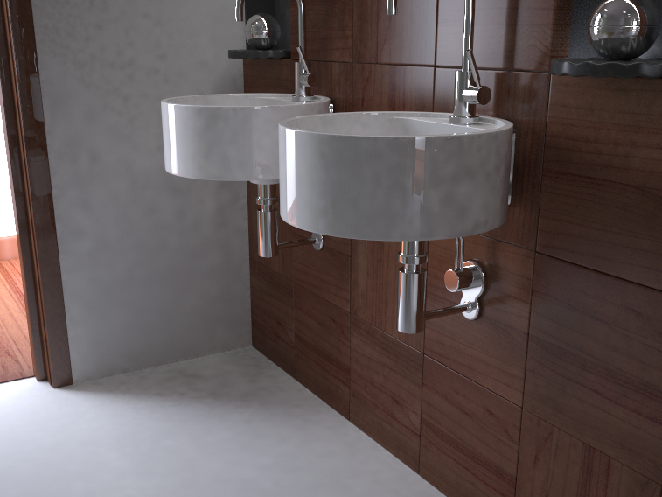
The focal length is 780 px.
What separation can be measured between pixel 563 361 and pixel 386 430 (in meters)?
0.68

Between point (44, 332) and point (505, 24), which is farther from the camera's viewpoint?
point (44, 332)

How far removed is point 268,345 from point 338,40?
1044mm

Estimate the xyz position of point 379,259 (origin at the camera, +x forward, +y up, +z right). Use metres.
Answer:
(1.89, -0.03, 0.12)

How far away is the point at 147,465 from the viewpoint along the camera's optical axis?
1894 mm

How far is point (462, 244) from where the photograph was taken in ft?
5.05

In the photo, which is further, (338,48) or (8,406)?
(8,406)

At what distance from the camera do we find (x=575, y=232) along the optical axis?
1343mm

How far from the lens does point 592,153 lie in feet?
4.24

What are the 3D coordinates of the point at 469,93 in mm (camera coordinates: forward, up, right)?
(1435, 282, 252)

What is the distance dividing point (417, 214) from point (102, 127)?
1.30 m

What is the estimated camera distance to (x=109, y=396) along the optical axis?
226 cm

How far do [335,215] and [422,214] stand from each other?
0.46ft

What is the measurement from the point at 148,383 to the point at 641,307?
1.56 m

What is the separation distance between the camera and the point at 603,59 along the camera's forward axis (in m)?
1.27

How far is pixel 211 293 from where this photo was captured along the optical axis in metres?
2.52

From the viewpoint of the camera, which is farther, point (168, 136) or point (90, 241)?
point (90, 241)

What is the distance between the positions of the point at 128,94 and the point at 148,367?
0.86 meters

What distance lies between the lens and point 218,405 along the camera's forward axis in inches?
87.2

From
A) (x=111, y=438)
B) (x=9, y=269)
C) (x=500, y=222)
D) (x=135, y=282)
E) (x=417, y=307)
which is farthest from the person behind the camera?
(x=9, y=269)

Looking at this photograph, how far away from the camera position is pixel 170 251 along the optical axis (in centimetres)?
241

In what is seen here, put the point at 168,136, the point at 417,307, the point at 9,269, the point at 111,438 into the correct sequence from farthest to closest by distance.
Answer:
1. the point at 9,269
2. the point at 111,438
3. the point at 168,136
4. the point at 417,307

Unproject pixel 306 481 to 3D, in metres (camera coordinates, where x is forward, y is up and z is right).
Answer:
(1.83, -0.56, -0.06)
